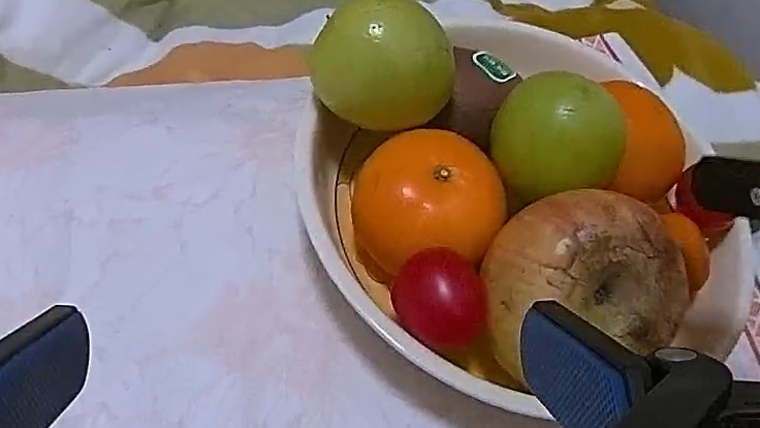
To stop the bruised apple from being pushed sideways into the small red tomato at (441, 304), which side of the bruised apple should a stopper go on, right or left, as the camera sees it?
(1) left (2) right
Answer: (1)
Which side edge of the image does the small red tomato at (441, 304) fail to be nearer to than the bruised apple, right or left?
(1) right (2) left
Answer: (1)
